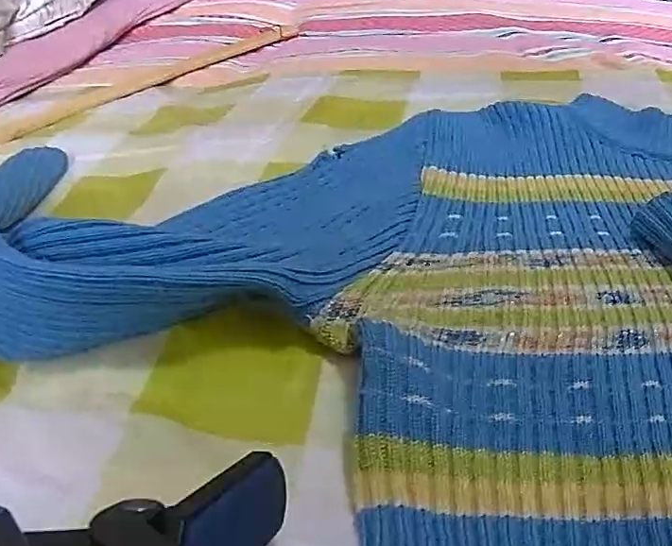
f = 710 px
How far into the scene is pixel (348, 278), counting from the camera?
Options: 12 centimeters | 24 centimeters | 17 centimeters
24 centimeters

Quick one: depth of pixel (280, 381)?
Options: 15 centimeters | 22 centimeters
22 centimeters

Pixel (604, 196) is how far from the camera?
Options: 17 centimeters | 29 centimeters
29 centimeters

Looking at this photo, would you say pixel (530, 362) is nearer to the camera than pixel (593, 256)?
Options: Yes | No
Yes

